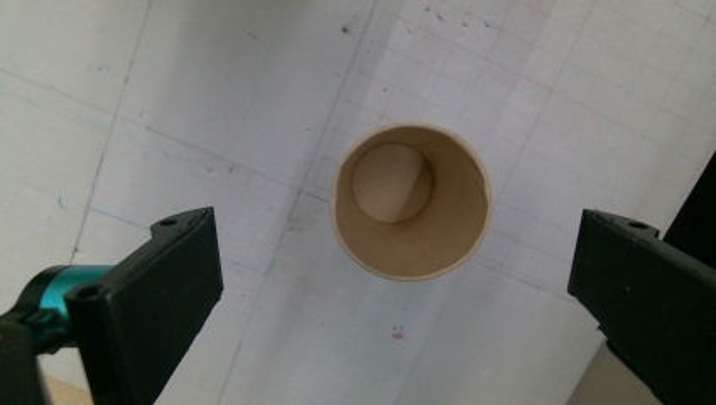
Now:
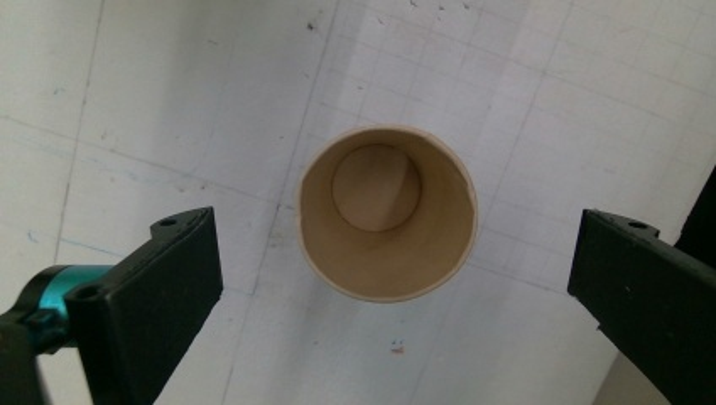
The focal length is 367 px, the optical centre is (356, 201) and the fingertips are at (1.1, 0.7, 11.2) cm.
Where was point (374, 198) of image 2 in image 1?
[388, 192]
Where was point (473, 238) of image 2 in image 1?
[485, 231]
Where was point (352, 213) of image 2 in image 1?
[367, 204]
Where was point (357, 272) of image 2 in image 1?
[376, 254]
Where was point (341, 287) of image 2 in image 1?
[366, 264]
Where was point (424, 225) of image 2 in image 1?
[436, 219]
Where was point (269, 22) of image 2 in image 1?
[307, 22]
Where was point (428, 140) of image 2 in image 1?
[454, 140]
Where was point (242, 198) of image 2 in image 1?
[266, 182]
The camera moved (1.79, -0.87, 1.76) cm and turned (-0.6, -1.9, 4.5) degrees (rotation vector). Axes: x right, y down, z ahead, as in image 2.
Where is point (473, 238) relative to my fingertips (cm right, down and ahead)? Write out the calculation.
Match in image 1: (485, 231)
Lens distortion: small
Corrected for the turn = (485, 231) rotated by (0.6, 1.9, -4.5) degrees = (501, 217)
Disparity in x = 501 - 473 = 28 px
Pixels from centre = 501 - 356 = 145 px
Depth = (focal length * move right - pixels from centre * move ahead) / disparity = (367 * 1.79 - 145 * 1.76) / 28 = (656.93 - 255.2) / 28 = 401.73 / 28 = 14.3 cm
Right of the camera = (x - centre x) * depth / focal length = (473 - 356) * 14.3 / 367 = 4.6 cm
Down from the camera = (y - centre y) * depth / focal length = (238 - 201) * 14.3 / 367 = 1.4 cm
From the fingertips = (right, down, depth) - fingertips = (4.6, 1.4, 14.3) - (1.1, 0.7, 11.2) = (3.5, 0.7, 3.1) cm
Is that point where the fingertips would close? no
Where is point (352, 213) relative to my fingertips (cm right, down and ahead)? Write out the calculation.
Match in image 1: (367, 204)
Lens distortion: small
Corrected for the turn = (367, 204) rotated by (0.6, 1.9, -4.5) degrees = (379, 199)
Disparity in x = 379 - 352 = 27 px
Pixels from centre = 379 - 356 = 23 px
Depth = (focal length * move right - pixels from centre * move ahead) / disparity = (367 * 1.79 - 23 * 1.76) / 27 = (656.93 - 40.48) / 27 = 616.45 / 27 = 22.8 cm
Right of the camera = (x - centre x) * depth / focal length = (352 - 356) * 22.8 / 367 = -0.2 cm
Down from the camera = (y - centre y) * depth / focal length = (213 - 201) * 22.8 / 367 = 0.7 cm
From the fingertips = (right, down, depth) - fingertips = (-0.2, 0.7, 22.8) - (1.1, 0.7, 11.2) = (-1.3, 0.0, 11.6) cm
Is that point where the fingertips would close? no
